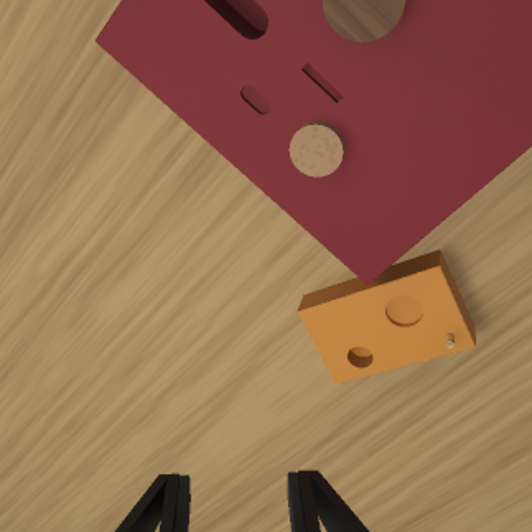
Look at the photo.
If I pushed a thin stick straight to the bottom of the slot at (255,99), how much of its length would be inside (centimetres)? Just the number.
0.3

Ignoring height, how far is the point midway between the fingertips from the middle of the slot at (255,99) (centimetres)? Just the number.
5.6

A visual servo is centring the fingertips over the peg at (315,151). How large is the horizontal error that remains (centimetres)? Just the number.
3.6

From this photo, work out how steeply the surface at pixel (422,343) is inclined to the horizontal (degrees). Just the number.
0

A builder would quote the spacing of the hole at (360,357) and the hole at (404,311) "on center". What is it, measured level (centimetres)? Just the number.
3.8

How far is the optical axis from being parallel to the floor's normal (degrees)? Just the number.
31

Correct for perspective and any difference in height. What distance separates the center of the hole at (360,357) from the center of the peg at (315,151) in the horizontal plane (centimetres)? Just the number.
12.2

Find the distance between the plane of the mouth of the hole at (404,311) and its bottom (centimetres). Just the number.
0.3

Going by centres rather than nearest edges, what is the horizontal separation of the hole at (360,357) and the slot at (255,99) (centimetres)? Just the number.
14.9

